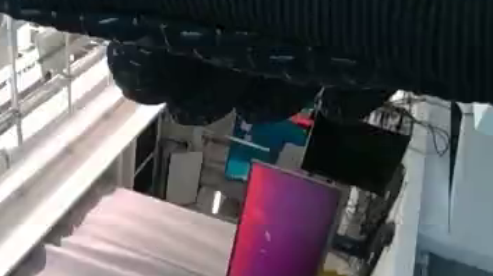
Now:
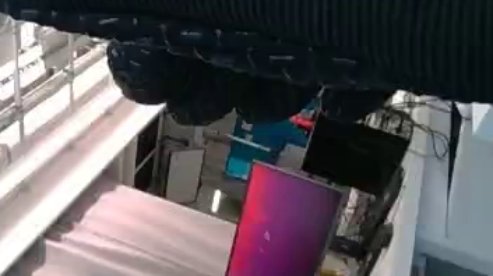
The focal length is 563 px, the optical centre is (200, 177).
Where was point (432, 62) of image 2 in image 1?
on the gripper
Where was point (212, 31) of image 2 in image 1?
on the gripper
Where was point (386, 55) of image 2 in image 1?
on the gripper
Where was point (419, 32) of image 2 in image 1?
on the gripper
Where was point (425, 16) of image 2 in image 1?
on the gripper
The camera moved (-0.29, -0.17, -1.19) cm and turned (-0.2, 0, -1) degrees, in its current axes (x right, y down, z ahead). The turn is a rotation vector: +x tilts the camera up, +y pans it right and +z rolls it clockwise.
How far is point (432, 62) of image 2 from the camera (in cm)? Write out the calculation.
In image 1: it moves with the camera, so can't triangulate
Depth ~ 6.6 cm
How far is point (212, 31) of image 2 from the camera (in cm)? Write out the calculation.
In image 1: it moves with the camera, so can't triangulate
Depth ~ 7.4 cm
